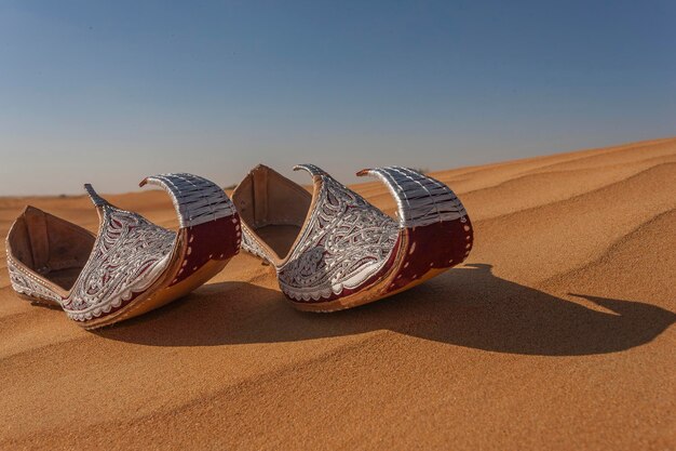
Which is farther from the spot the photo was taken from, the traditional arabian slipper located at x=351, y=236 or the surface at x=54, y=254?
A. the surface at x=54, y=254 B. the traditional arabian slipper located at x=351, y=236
A. the surface at x=54, y=254
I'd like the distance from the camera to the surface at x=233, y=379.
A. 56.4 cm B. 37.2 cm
A. 56.4 cm
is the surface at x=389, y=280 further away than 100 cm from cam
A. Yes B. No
B. No
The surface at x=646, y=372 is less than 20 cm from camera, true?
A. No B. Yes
A. No
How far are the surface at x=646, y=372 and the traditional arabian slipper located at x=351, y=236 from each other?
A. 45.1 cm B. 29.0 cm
B. 29.0 cm
